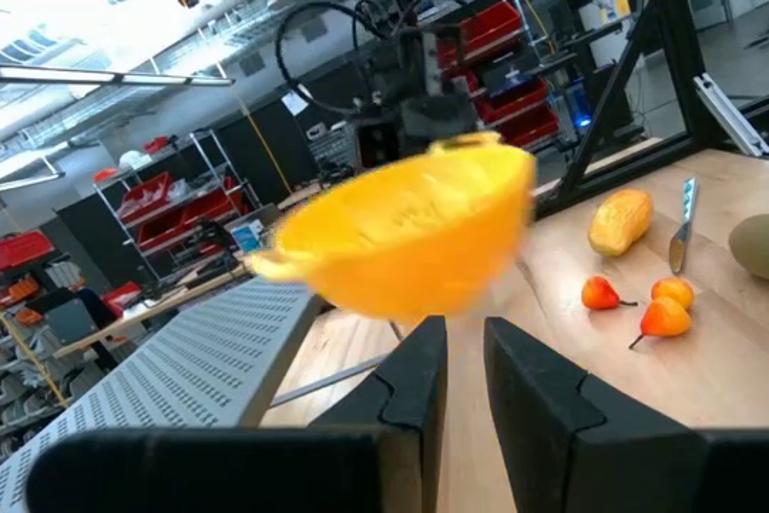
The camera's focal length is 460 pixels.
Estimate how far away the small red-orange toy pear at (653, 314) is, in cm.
35.2
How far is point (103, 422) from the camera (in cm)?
31.1
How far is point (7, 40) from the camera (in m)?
3.46
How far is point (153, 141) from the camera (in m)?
4.59
